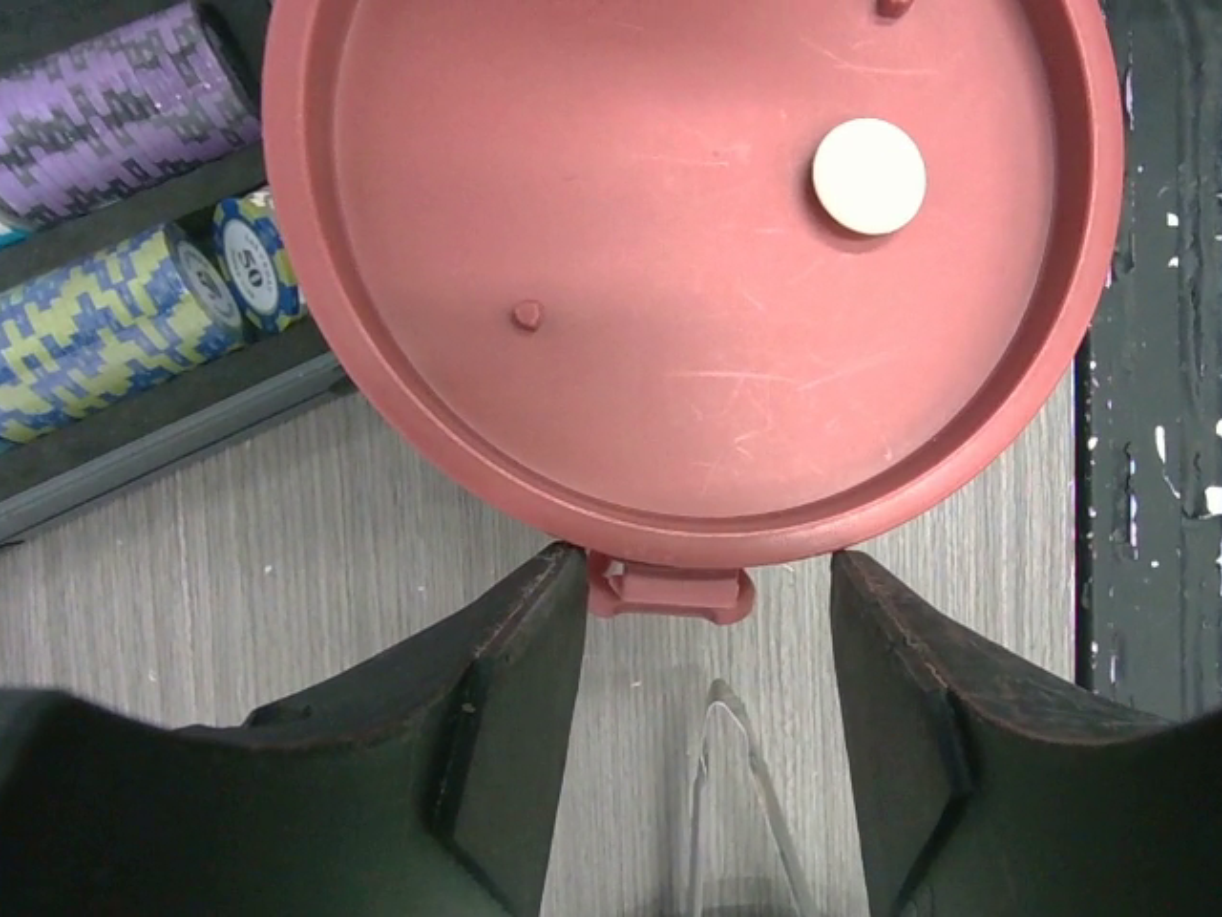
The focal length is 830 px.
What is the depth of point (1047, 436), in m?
0.325
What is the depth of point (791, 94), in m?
0.148
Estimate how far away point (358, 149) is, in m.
0.136
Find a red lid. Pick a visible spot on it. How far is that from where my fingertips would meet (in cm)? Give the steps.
Where the fingertips would meet: pixel (705, 562), depth ≈ 14.9 cm
Red lid: pixel (711, 377), depth ≈ 14.6 cm
Ahead = object depth − fingertip depth = 14.6 − 14.9 = -0.3 cm
Right of the fingertips ≈ 0.1 cm
Down from the fingertips ≈ -3.3 cm
Distance = √(ahead² + right² + down²) = √((-0.3)² + 0.1² + (-3.3)²) = 3.3 cm
